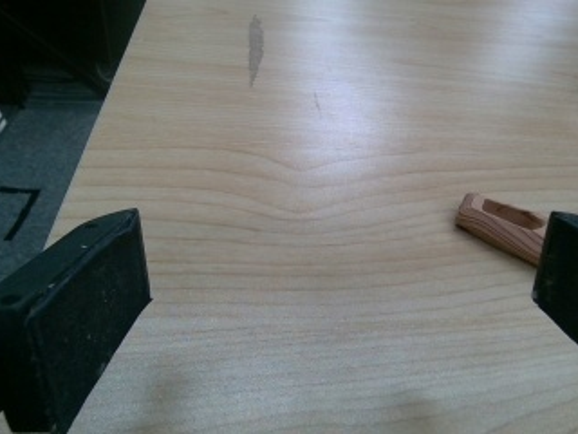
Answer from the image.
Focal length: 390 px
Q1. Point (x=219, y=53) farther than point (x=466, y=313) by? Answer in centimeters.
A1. 10.0

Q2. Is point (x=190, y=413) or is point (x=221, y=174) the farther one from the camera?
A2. point (x=221, y=174)

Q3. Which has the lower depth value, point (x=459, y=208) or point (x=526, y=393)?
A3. point (x=526, y=393)

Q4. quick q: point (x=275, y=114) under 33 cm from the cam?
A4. Yes

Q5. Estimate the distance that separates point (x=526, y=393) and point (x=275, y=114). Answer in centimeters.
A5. 15.2

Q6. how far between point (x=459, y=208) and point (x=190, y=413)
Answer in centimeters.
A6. 12.0

